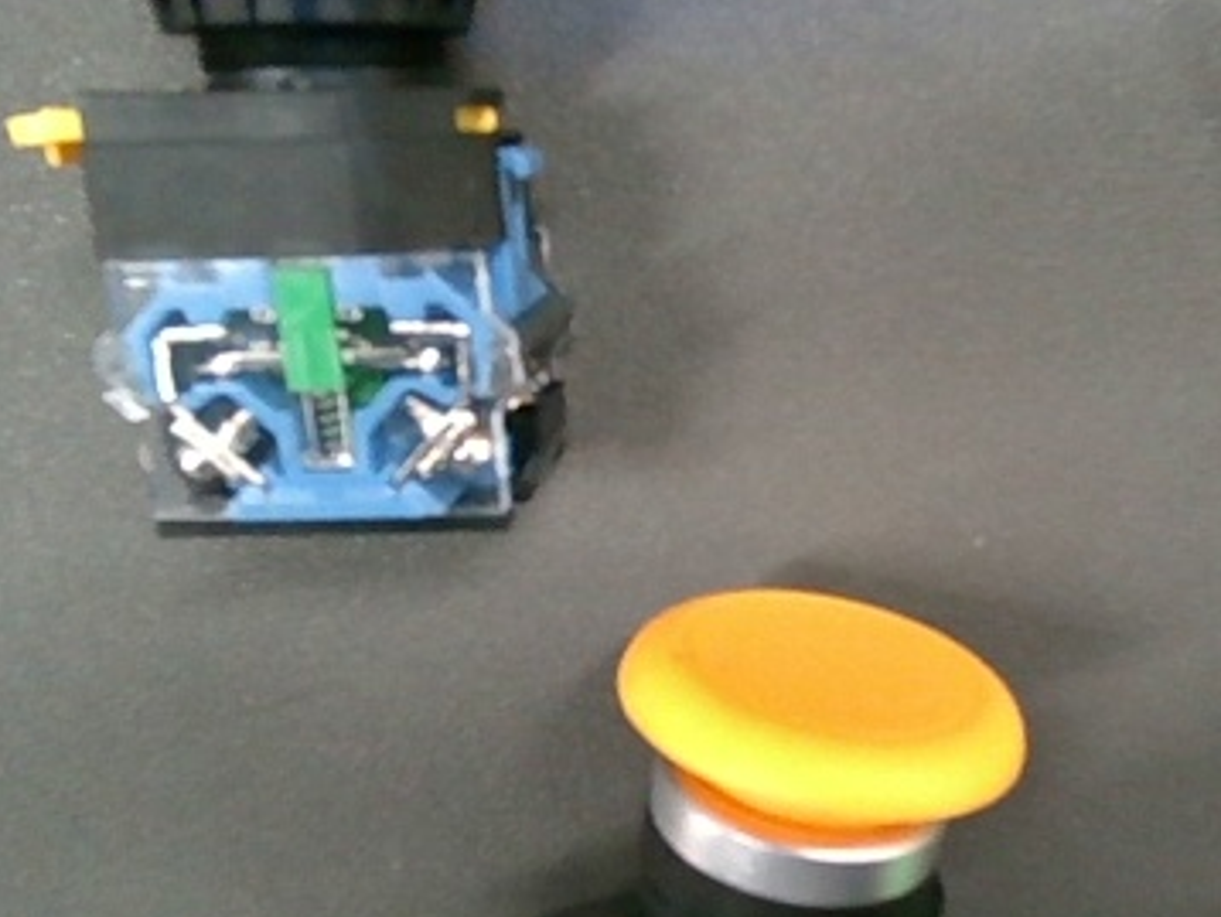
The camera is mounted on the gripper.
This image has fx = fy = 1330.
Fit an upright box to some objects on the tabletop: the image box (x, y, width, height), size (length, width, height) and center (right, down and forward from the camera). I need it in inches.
yellow mushroom push button: [617, 590, 410, 317], [1.5, 0.9, 1.4], [0.8, 1.1, 5.2] in

